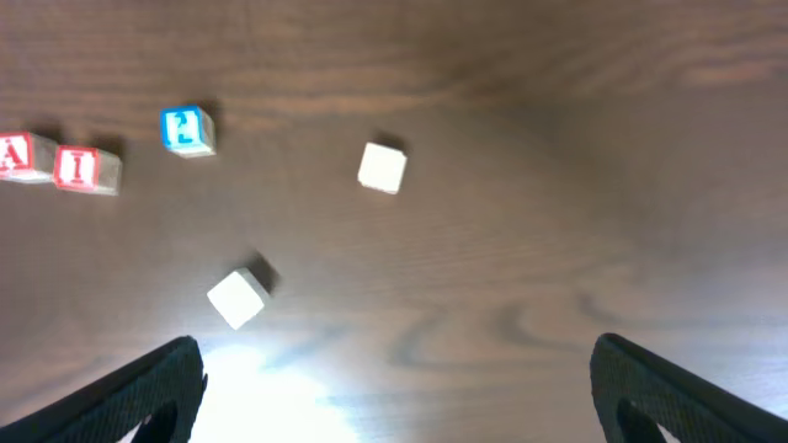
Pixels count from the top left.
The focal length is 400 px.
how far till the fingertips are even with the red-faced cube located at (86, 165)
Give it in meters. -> That'd be 0.220 meters.
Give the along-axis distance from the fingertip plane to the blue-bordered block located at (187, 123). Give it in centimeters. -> 24.0 centimeters in the pointing direction.
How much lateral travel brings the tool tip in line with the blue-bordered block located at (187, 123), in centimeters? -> From here, 16.0 centimeters left.
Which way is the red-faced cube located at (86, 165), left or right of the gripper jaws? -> Easy: left.
